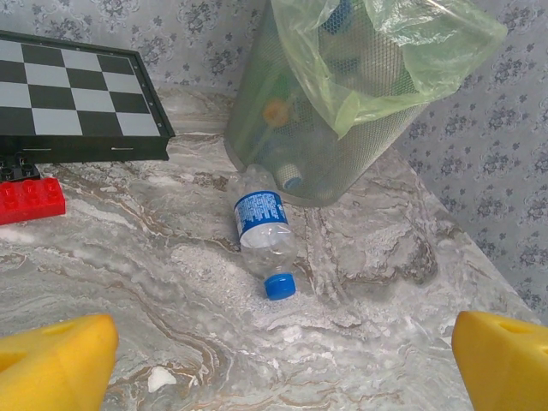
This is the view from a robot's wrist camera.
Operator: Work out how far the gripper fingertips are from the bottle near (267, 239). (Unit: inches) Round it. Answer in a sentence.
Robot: Measured from the fingertips, the bottle near (267, 239) is 10 in away.
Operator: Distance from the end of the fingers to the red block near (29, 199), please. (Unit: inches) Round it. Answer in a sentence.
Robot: From the fingertips, the distance to the red block near (29, 199) comes to 12 in.
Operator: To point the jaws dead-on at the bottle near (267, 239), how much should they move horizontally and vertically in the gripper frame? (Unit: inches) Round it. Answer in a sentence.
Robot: The sideways and vertical offset from the gripper's axis to the bottle near (267, 239) is 1 in to the left and 4 in down.
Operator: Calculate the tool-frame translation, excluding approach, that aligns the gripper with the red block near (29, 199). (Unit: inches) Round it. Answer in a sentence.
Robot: To line the gripper up with the red block near (29, 199) in its own frame, it should move 9 in to the left and 2 in down.
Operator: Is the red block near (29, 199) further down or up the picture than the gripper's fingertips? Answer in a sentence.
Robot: In the picture, the red block near (29, 199) appears further up.
